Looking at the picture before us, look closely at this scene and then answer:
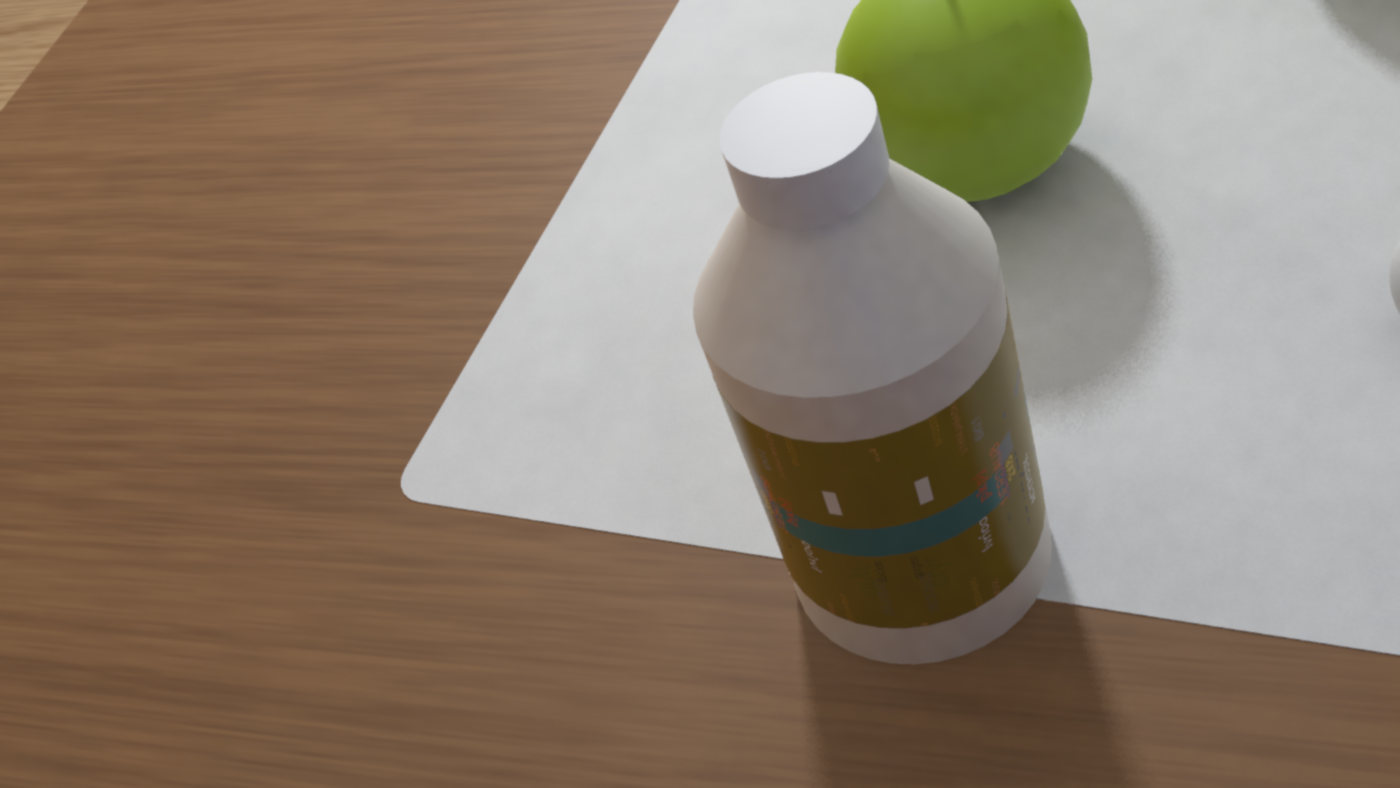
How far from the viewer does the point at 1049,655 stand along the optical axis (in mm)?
378

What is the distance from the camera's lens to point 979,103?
1.437ft

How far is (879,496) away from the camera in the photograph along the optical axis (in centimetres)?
34.0

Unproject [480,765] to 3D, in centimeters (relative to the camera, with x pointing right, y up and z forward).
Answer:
(-5.3, -8.9, 39.9)

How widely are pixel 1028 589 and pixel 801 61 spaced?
234 millimetres

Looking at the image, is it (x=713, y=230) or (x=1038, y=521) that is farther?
(x=713, y=230)

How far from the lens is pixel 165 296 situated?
0.56 metres

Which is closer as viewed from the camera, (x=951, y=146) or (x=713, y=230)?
(x=951, y=146)

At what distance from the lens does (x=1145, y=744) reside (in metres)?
0.36

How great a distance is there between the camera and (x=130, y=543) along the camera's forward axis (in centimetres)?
48.4

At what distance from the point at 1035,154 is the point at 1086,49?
0.107 ft

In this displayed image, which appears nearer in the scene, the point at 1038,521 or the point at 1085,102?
the point at 1038,521

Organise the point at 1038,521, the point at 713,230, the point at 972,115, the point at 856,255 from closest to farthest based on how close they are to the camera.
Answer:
the point at 856,255 < the point at 1038,521 < the point at 972,115 < the point at 713,230

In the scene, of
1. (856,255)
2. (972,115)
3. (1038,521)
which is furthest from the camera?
(972,115)

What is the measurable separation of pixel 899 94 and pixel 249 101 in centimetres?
29.2

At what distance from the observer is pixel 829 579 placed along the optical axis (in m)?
0.37

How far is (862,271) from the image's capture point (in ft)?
1.02

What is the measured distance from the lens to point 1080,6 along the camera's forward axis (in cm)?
53.2

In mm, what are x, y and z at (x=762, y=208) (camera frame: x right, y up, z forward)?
(12, 35, 309)

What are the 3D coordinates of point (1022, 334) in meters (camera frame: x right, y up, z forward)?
(0.086, 0.016, 0.445)

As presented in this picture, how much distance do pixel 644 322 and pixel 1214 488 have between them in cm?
17.2

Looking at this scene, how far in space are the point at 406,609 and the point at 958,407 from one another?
177 millimetres

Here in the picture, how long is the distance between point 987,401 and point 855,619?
6.9cm
